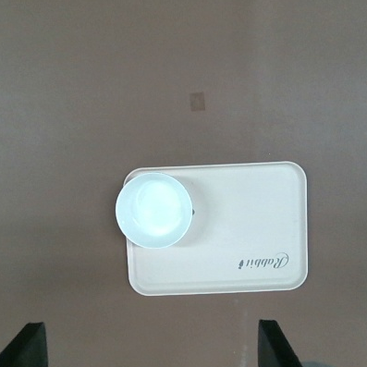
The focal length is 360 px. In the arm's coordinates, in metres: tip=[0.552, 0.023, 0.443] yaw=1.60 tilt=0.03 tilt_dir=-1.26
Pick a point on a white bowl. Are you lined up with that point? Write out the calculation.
White bowl: at (154, 210)
Where the gripper would land: (179, 205)
Offset right in the image ~ -0.040 m
Offset up in the image ~ -0.008 m
Image right, in the arm's axes = (cos(yaw), sin(yaw)) = (cos(1.60), sin(1.60)) = (-0.029, 1.000)
Image up, in the arm's axes = (-sin(yaw), cos(yaw)) = (-1.000, -0.029)
Move = offset right * image right + offset up * image up = -0.040 * (-0.029, 1.000) + (-0.008) * (-1.000, -0.029) = (0.009, -0.040) m
New position = tip + move = (0.552, 0.023) + (0.009, -0.040) = (0.561, -0.017) m
Distance to move = sqrt(0.009**2 + (-0.040)**2) = 0.041 m
Lined up (within 0.02 m)? 0.041 >= 0.02, so no
